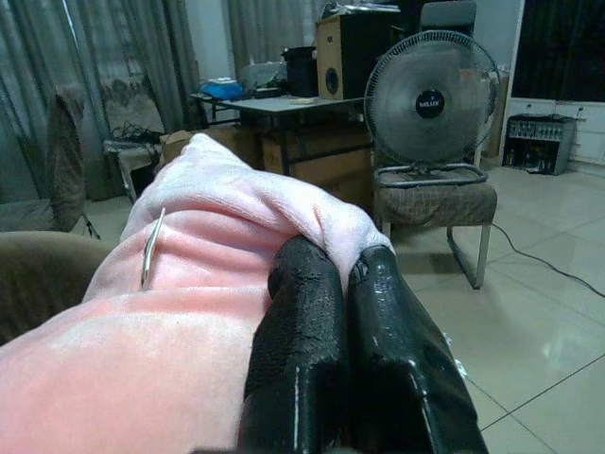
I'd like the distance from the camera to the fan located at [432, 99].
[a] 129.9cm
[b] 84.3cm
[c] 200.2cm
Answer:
[a]
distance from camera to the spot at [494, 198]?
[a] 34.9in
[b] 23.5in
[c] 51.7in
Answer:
[c]
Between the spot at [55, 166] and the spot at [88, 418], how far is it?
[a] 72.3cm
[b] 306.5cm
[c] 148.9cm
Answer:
[c]
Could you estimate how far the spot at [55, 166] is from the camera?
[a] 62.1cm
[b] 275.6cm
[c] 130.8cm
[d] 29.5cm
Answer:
[c]
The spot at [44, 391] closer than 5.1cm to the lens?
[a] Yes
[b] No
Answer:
[b]
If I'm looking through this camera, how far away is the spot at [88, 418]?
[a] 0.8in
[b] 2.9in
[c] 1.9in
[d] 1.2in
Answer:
[b]
